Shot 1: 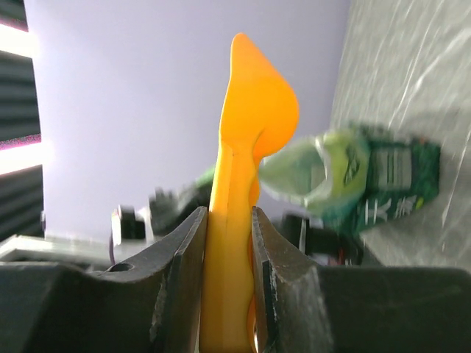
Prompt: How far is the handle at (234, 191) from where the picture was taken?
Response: Close to 14.3 centimeters.

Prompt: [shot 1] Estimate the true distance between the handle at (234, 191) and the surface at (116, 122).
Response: Best guess: 80.1 centimeters.

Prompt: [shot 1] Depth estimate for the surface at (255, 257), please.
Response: That's 10.1 centimeters.

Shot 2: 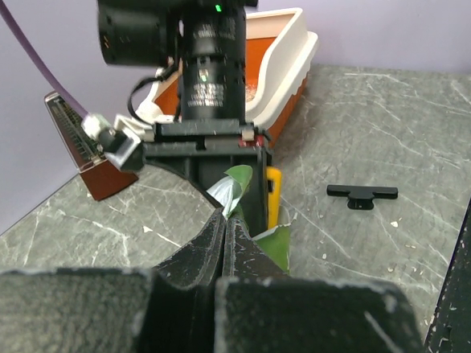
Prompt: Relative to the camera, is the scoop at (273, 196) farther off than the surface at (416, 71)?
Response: no

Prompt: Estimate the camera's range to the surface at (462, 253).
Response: It's about 36.6 centimeters away.

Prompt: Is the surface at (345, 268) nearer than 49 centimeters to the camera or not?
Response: yes

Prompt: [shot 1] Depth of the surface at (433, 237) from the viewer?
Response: Roughly 32.3 centimeters from the viewpoint.

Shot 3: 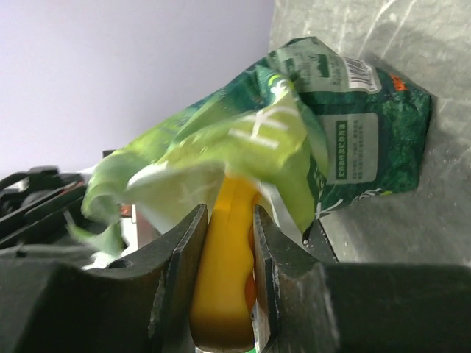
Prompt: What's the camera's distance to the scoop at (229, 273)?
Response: It's roughly 10.3 centimeters from the lens.

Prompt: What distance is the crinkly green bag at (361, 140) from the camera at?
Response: It's about 17.5 centimeters away.

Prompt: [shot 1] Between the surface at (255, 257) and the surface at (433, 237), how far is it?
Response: Straight line: 31.0 centimeters.

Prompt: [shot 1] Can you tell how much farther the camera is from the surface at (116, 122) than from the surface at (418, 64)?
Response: Roughly 44.8 centimeters.

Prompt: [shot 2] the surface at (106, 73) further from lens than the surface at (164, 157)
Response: yes

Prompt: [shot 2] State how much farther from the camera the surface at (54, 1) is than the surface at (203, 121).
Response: 36.9 centimeters, approximately.

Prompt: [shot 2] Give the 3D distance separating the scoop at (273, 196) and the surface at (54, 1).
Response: They're about 63.2 centimeters apart.

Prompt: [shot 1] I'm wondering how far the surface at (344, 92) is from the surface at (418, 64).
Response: About 30.5 centimeters apart.

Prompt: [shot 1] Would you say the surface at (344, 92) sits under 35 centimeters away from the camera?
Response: no

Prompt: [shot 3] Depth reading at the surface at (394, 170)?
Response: Somewhere near 18.1 centimeters.

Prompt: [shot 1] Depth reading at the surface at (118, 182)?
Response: I'd say 88.2 centimeters.

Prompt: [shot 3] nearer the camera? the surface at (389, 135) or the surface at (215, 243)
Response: That would be the surface at (215, 243).

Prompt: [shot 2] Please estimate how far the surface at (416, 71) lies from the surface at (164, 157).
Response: Straight line: 65.6 centimeters.

